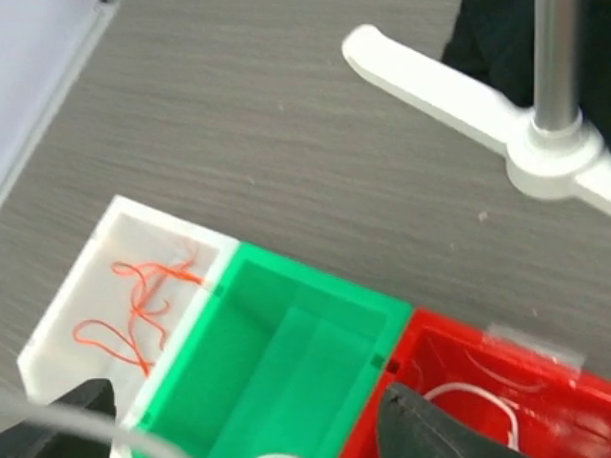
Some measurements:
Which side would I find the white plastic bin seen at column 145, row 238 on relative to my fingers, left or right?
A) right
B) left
B
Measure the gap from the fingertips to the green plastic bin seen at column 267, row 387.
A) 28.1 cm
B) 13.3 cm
A
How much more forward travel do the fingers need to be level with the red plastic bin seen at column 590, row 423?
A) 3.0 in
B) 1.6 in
A
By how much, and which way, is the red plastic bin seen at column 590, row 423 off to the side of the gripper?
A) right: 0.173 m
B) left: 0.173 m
A
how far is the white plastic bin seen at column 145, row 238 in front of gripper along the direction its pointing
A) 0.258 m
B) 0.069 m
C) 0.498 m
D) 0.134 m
A
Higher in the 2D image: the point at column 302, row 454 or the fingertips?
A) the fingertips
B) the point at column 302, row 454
A
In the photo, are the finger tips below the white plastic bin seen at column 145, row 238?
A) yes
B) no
A
